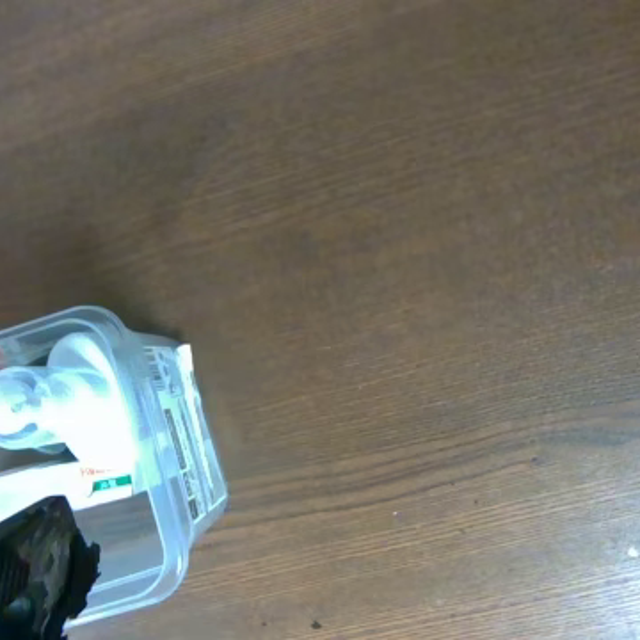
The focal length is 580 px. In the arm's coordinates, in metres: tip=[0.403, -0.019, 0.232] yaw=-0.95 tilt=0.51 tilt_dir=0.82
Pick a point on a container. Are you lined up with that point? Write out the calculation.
Container: at (173, 516)
Going straight down, the gripper lands at: (400, 408)
Gap right in the picture: about -0.098 m
Gap up in the picture: about -0.042 m
Picture right, in the arm's axes = (cos(yaw), sin(yaw)) = (cos(-0.95), sin(-0.95)) = (0.582, -0.813)
Picture up, in the arm's axes = (-sin(yaw), cos(yaw)) = (0.813, 0.582)
Move = gap right * picture right + gap up * picture up = -0.098 * (0.582, -0.813) + (-0.042) * (0.813, 0.582) = (-0.091, 0.055) m
Goal = tip + move = (0.403, -0.019) + (-0.091, 0.055) = (0.312, 0.036) m
Length of the move = sqrt((-0.091)^2 + 0.055^2) = 0.106 m
Lined up (within 0.02 m)? 0.106 >= 0.02, so no
